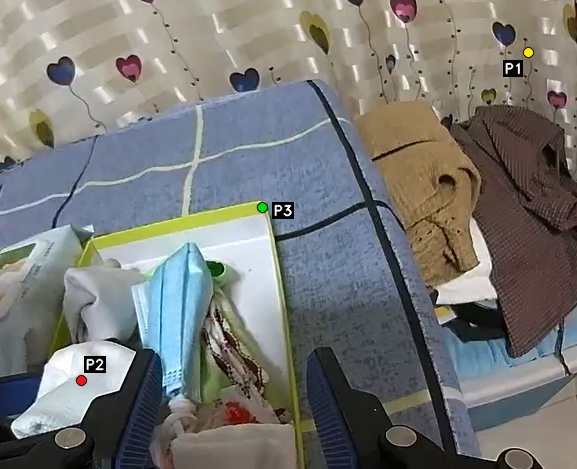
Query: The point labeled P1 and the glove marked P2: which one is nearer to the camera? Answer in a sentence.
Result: Of the two, the point labeled P1 and the glove marked P2, the one nearest the camera is the glove marked P2.
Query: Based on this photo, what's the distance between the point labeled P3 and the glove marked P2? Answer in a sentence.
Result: The estimated distance from the glove marked P2 to the point labeled P3 is 7.7 inches.
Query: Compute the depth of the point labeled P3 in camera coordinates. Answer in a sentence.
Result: The distance from the camera to the point labeled P3 is 12.3 inches.
